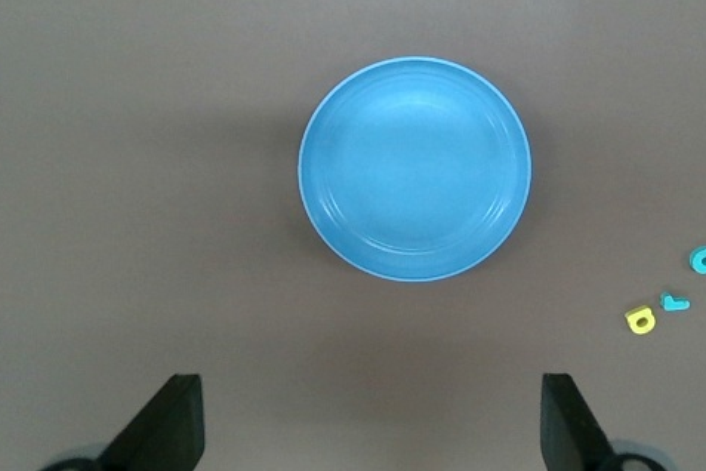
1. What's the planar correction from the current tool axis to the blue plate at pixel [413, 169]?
1.3 centimetres to the right, 3.2 centimetres up
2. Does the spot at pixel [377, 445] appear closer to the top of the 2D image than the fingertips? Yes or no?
No
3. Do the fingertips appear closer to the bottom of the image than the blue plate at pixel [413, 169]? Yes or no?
Yes
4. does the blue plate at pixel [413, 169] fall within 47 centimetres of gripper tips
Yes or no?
Yes
